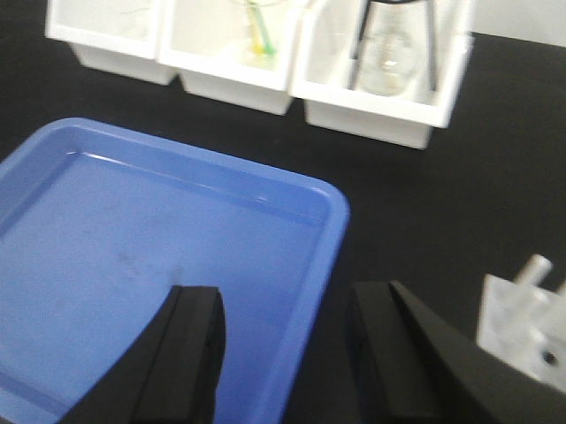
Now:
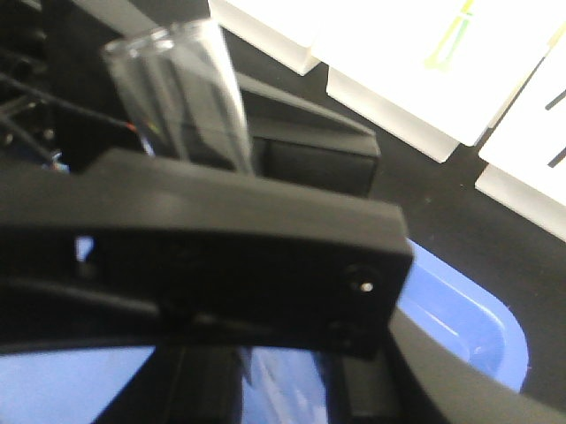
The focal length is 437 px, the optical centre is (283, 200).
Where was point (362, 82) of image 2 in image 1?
[200, 71]
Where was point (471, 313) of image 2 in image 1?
[307, 195]
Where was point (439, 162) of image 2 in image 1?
[279, 114]
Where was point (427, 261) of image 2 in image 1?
[270, 172]
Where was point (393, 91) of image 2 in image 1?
[222, 70]
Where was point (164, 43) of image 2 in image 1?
out of view
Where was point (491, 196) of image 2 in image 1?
[322, 126]
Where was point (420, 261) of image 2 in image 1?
[265, 173]
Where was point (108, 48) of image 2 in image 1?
out of view
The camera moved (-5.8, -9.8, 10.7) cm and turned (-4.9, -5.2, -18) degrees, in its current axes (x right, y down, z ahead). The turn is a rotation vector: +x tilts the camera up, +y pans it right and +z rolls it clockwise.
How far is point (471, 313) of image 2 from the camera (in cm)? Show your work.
Match in image 1: (307, 195)
Lens distortion: small
Without the rotation = (307, 195) rotated by (4.9, 5.2, 18) degrees = (353, 172)
Parallax in y = 172 − 313 = -141 px
Pixels from centre = 172 − 200 = -28 px
Depth = (focal length × move down − pixels from centre × move ahead) ÷ parallax = (437 × (-9.8) − (-28) × 10.7) ÷ (-141) = (-4282.6 − (-299.6)) ÷ (-141) = -3983 ÷ (-141) = 28.2 cm
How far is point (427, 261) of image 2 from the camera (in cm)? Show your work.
Match in image 1: (270, 172)
Lens distortion: small
Without the rotation = (270, 172) rotated by (4.9, 5.2, 18) degrees = (324, 138)
Parallax in y = 138 − 261 = -123 px
Pixels from centre = 138 − 200 = -62 px
Depth = (focal length × move down − pixels from centre × move ahead) ÷ parallax = (437 × (-9.8) − (-62) × 10.7) ÷ (-123) = (-4282.6 − (-663.4)) ÷ (-123) = -3619.2 ÷ (-123) = 29.4 cm
